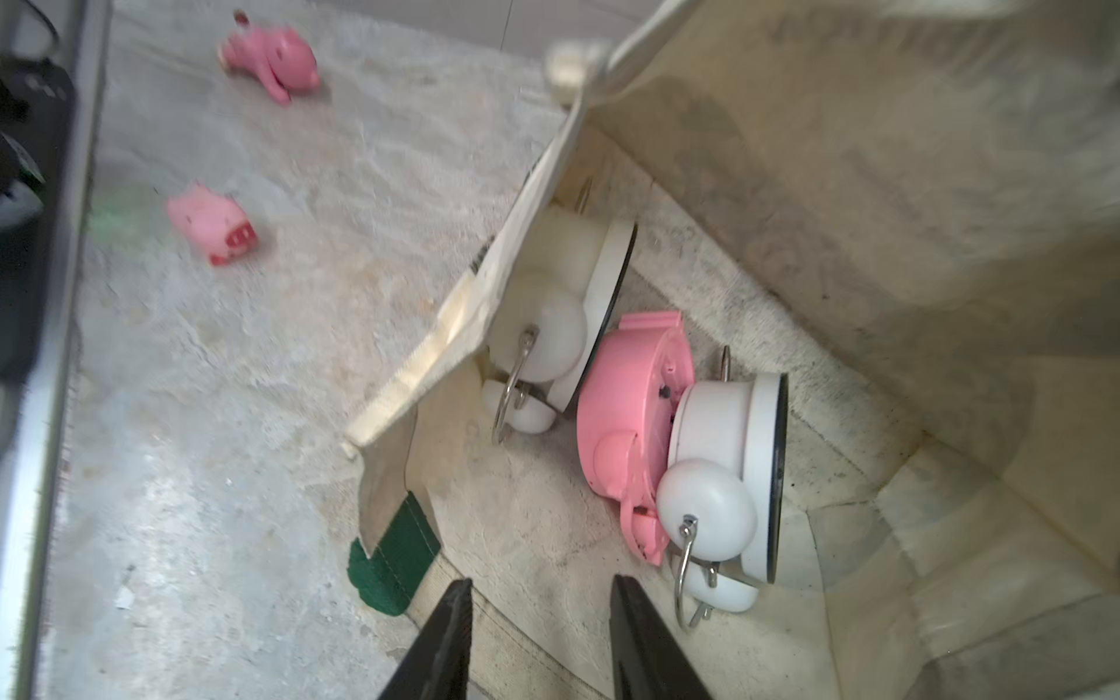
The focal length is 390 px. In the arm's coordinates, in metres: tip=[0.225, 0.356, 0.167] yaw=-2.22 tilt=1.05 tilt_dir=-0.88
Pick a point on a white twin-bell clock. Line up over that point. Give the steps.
White twin-bell clock: at (727, 436)
Where the gripper would land: (444, 607)
Gap right in the image ≈ 0.130 m
Gap up in the image ≈ 0.076 m
Image right, in the arm's axes = (cos(yaw), sin(yaw)) = (cos(-2.22), sin(-2.22)) = (-0.605, -0.797)
Image up, in the arm's axes = (-sin(yaw), cos(yaw)) = (0.797, -0.605)
Move = gap right × image right + gap up × image up = 0.130 × (-0.605, -0.797) + 0.076 × (0.797, -0.605) = (-0.018, -0.150) m
New position = tip + move = (0.225, 0.356) + (-0.018, -0.150) = (0.207, 0.206) m
Distance to move = √((-0.018)² + (-0.150)²) = 0.151 m
Lined up to begin with (within 0.02 m)? 0.151 ≥ 0.02, so no
